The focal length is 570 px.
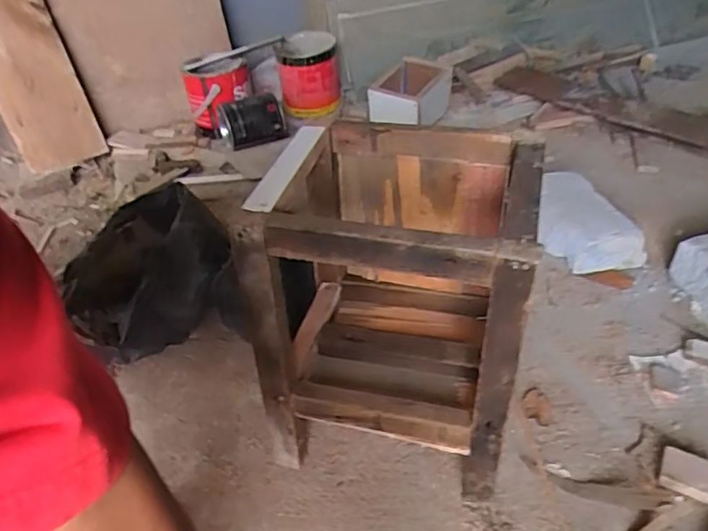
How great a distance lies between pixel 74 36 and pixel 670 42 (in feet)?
5.424

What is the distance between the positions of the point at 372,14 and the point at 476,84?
0.326 m

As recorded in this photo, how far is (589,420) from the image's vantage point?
2.289 feet

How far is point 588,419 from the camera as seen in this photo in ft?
2.289

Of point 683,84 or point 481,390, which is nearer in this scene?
point 481,390

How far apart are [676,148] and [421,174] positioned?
2.658 feet

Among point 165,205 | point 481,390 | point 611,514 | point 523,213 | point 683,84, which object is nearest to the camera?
point 523,213

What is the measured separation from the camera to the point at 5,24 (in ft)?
3.936

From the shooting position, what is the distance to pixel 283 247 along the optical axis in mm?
483

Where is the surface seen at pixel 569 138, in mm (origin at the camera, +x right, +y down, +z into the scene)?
(480, -283, 1278)

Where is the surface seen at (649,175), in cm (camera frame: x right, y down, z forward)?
(57.7, -17.5, 112.1)

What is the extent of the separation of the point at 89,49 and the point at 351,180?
0.977 metres

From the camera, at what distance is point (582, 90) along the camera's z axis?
1368 millimetres

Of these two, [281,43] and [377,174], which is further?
[281,43]

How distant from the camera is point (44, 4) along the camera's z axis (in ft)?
3.972

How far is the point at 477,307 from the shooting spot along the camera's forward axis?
712 mm

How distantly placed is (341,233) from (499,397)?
208mm

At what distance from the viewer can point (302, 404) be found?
1.973 ft

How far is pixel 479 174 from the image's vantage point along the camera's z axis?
1.985 feet

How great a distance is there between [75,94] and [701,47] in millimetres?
1762

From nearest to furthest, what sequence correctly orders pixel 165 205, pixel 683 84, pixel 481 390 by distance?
pixel 481 390, pixel 165 205, pixel 683 84

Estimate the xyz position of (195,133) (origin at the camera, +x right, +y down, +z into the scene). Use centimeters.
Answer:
(-37.5, -31.2, 136.3)

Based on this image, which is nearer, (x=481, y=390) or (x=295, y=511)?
(x=481, y=390)
